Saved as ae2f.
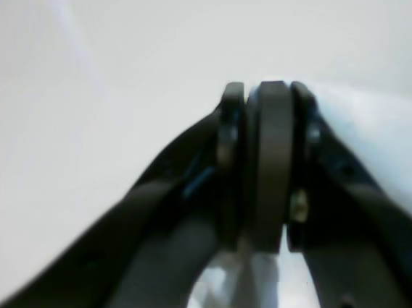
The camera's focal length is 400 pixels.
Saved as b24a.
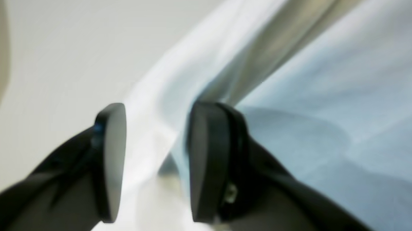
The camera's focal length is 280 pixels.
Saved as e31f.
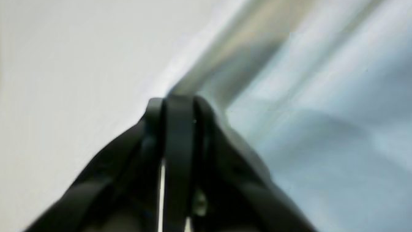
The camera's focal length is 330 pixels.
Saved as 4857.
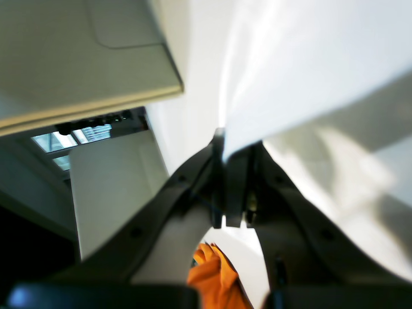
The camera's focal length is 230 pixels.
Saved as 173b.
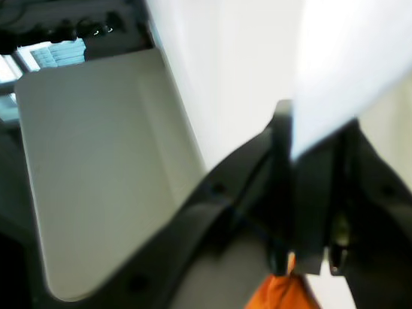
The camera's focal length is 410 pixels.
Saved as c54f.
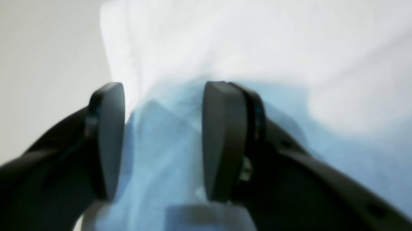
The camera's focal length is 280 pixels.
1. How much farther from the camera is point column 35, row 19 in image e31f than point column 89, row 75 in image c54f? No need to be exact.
10 centimetres
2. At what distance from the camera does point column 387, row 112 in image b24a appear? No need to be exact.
approximately 12 centimetres
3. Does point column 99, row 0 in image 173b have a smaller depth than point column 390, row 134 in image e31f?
nope
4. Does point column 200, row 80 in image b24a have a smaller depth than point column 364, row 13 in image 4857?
nope
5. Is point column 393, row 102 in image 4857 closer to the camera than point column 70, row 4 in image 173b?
yep
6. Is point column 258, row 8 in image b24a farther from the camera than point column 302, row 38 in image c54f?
yep
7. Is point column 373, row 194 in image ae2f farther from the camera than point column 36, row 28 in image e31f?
nope
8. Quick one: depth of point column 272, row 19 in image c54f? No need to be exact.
approximately 13 centimetres
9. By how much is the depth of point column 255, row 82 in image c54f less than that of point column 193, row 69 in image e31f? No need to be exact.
3 centimetres
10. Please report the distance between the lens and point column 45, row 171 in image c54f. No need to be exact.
approximately 7 centimetres
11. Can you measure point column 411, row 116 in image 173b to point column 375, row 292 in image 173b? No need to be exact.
approximately 10 centimetres
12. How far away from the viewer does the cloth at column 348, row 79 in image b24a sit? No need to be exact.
approximately 13 centimetres
